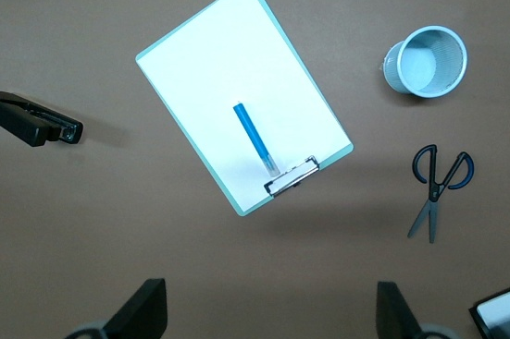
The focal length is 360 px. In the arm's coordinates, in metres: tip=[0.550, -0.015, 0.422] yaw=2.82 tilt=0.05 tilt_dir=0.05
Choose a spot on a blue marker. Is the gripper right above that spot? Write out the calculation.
Blue marker: pixel (239, 108)
Spot straight below the gripper: (300, 162)
Offset right in the picture ≈ -0.094 m
Offset up in the picture ≈ 0.089 m
Picture right, in the arm's axes = (cos(yaw), sin(yaw)) = (cos(2.82), sin(2.82)) = (-0.949, 0.316)
Picture up, in the arm's axes = (-sin(yaw), cos(yaw)) = (-0.316, -0.949)
Move = offset right × picture right + offset up × picture up = -0.094 × (-0.949, 0.316) + 0.089 × (-0.316, -0.949) = (0.061, -0.114) m
Target = tip + move = (0.550, -0.015) + (0.061, -0.114) = (0.611, -0.129) m
Distance to move = √(0.061² + (-0.114)²) = 0.129 m
Lined up (within 0.02 m)? 0.129 ≥ 0.02, so no
